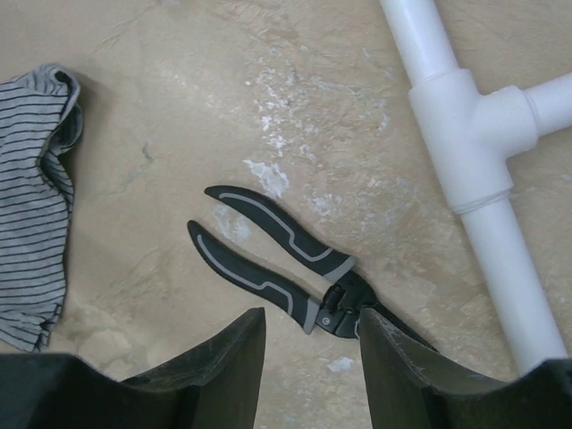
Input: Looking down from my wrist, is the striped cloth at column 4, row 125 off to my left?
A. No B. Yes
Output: B
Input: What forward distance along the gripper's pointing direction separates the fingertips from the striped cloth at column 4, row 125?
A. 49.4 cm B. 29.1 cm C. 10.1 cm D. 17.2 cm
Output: D
